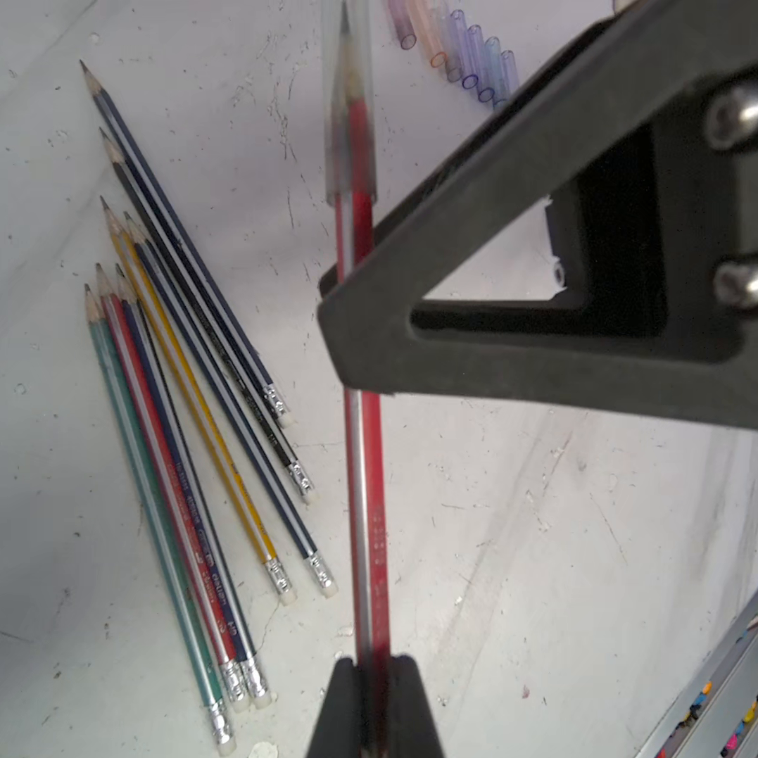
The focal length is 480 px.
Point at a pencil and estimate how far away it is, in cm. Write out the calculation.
Position in the image: (162, 540)
Edges: (84, 288), (230, 752)
Apparent size = sqrt((230 - 84)**2 + (752 - 288)**2) = 486 px
Physical size ~ 19.0 cm
Distance from the camera = focal length * physical size / apparent size = 480 * 19.0 / 486 = 18.8 cm
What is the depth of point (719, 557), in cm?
29.6
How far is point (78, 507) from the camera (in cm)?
19.0
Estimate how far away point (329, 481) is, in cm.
22.5
